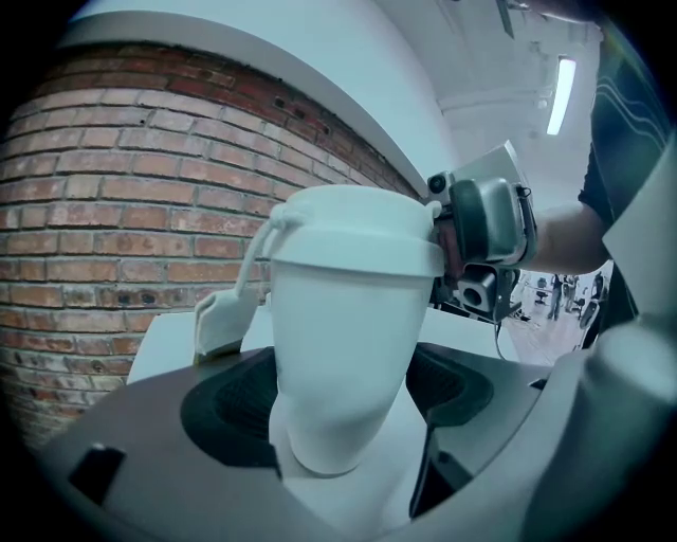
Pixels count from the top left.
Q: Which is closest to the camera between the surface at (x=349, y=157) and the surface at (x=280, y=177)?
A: The surface at (x=280, y=177)
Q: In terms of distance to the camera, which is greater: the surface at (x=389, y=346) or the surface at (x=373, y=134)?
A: The surface at (x=373, y=134)
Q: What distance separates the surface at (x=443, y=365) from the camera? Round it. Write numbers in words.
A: Five centimetres
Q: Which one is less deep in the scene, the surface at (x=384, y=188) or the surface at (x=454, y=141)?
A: The surface at (x=384, y=188)
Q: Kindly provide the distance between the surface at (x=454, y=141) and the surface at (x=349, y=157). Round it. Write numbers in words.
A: Two hundred sixteen centimetres
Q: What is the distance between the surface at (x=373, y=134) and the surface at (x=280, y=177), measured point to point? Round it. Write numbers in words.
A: Forty-three centimetres
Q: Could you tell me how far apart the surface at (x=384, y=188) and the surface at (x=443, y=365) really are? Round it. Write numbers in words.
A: Eighty-seven centimetres
